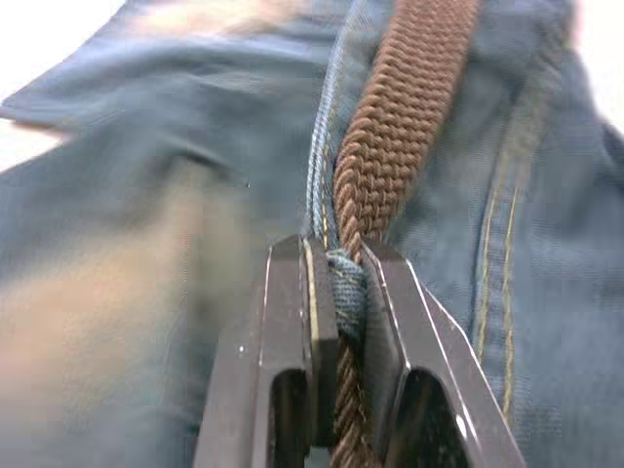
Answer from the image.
the depth at the spot at (392, 269)?
=> 2.8 inches
Where in the image can you see the belt? If something is missing from the image, reply 'absent'.
=> (399, 126)
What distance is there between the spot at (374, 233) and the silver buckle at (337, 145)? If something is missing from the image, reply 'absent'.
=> absent
